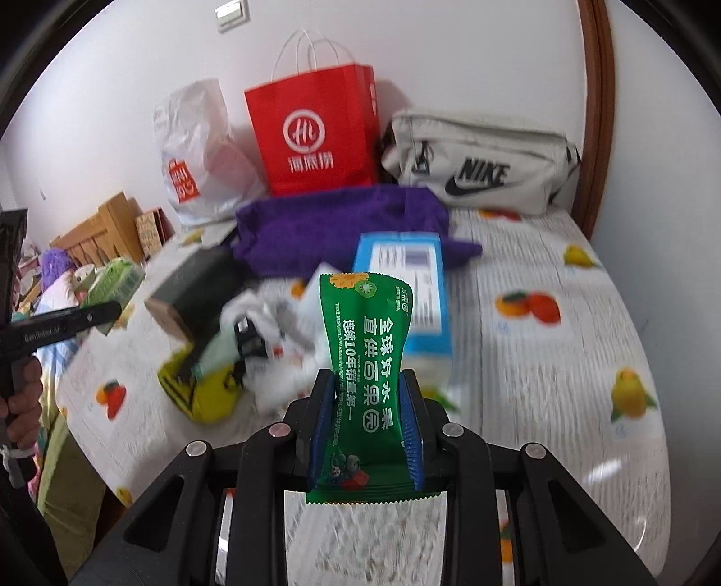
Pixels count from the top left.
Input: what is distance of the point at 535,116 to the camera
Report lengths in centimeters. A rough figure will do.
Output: Somewhere near 41 cm.
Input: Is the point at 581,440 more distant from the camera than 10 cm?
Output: Yes.
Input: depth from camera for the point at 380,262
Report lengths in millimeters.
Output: Looks like 266 mm.
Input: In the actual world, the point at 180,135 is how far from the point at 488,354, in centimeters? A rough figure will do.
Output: 64 cm
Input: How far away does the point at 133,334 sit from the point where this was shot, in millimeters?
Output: Its depth is about 321 mm.
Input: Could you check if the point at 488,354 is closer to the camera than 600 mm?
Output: Yes.
